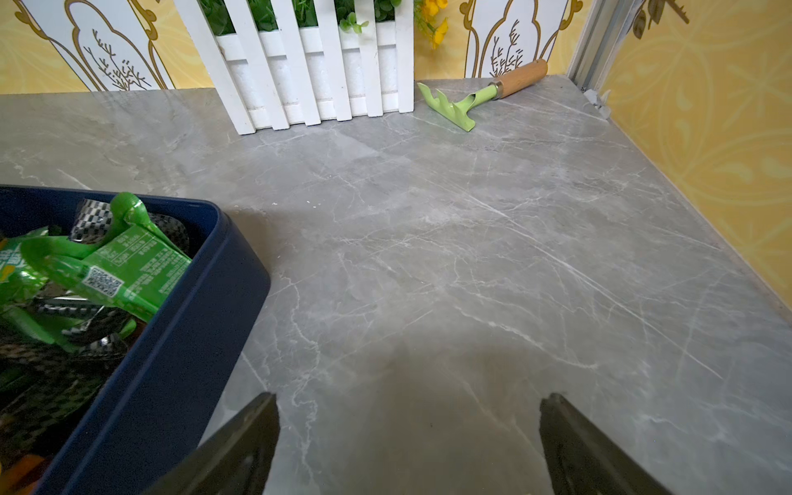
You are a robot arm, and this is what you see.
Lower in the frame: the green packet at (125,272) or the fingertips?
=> the fingertips
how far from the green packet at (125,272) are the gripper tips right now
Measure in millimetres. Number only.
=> 151
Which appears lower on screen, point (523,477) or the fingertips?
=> point (523,477)
